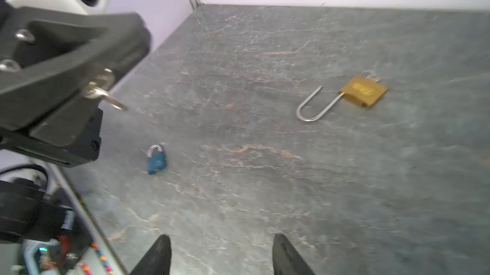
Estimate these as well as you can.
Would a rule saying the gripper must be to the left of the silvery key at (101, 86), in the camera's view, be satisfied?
no
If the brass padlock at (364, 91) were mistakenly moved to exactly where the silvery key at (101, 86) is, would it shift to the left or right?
left
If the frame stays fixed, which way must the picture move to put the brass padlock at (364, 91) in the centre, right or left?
left
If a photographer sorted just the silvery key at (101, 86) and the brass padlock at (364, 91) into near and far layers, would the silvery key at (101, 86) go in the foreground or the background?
the foreground
